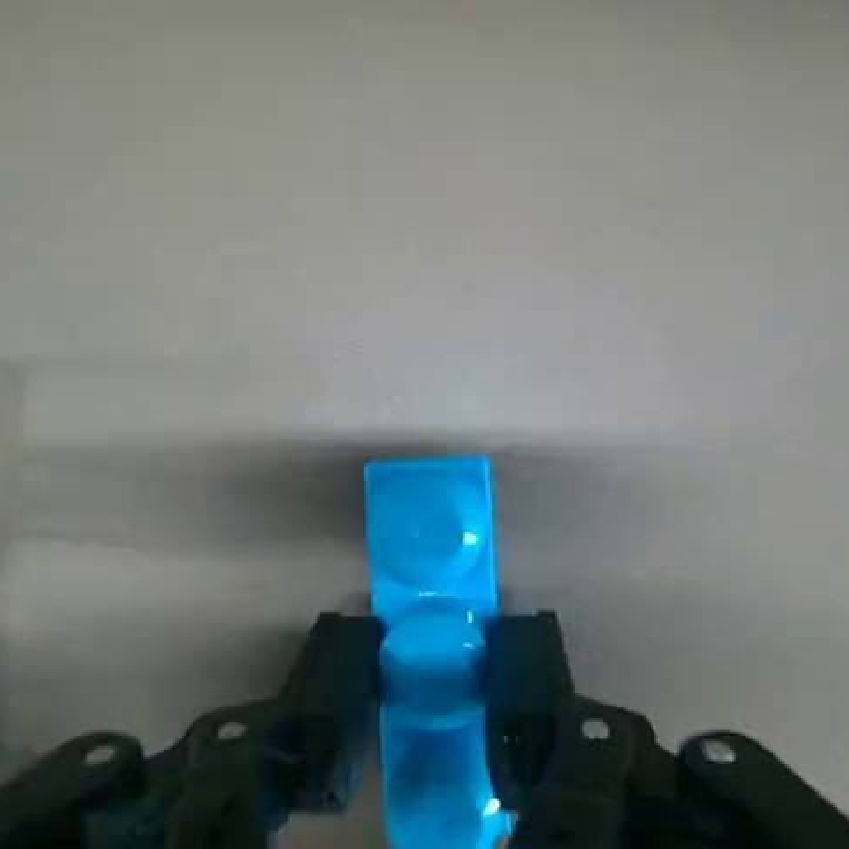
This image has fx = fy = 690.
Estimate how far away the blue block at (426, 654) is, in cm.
13.3
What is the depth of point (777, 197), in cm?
21.5
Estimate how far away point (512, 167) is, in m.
0.212
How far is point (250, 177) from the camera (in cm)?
20.9
